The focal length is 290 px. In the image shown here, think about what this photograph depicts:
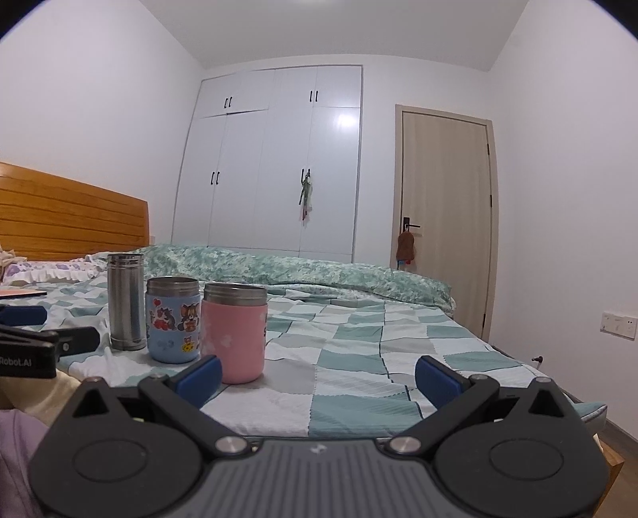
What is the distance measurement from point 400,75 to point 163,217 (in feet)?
8.637

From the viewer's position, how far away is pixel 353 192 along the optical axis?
2.339m

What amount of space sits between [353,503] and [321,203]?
2.456 metres

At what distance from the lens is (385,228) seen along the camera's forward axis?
2315 millimetres

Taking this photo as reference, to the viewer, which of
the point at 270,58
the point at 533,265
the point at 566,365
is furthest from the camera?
the point at 270,58

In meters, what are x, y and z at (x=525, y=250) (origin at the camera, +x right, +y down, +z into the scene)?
(1.495, -0.284, 1.761)

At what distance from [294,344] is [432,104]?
266.7cm

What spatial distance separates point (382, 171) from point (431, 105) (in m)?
0.866

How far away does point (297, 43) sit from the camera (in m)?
2.166

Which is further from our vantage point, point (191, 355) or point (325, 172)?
point (325, 172)

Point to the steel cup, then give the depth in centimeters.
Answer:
(126, 301), 37.7 centimeters

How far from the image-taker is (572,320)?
46.39 inches

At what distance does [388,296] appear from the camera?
1.134 m

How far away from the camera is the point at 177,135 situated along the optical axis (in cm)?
241.8

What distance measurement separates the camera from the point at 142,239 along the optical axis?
209.1 centimetres

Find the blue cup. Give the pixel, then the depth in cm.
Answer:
[172,321], 35.3 cm

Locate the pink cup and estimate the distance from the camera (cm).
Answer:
(234,333), 31.7 cm

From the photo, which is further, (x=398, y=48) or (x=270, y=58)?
(x=270, y=58)

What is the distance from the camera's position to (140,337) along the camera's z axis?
1.320ft

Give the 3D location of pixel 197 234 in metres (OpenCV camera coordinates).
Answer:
(-1.144, -0.515, 2.577)
